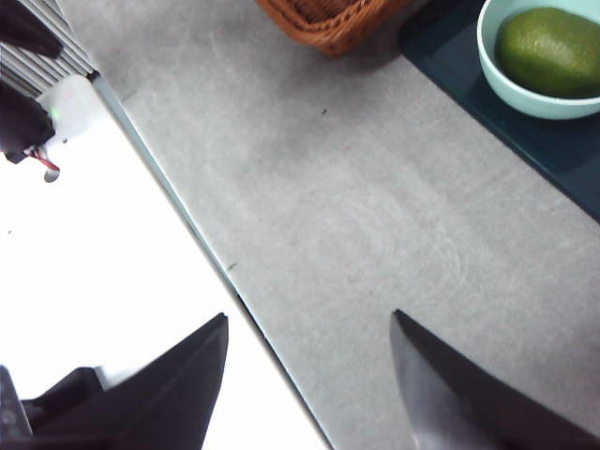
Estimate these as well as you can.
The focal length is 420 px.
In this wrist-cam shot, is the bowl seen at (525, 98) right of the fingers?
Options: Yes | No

Yes

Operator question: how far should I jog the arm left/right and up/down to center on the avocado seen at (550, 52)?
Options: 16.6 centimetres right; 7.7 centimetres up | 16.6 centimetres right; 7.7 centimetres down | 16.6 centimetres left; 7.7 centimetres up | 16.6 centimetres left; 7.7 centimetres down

16.6 centimetres right; 7.7 centimetres up

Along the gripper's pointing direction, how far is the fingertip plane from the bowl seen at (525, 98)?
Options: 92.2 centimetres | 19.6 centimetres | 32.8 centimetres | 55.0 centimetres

19.6 centimetres

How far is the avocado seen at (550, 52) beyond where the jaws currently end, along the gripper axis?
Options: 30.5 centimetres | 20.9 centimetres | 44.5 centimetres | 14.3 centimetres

20.9 centimetres

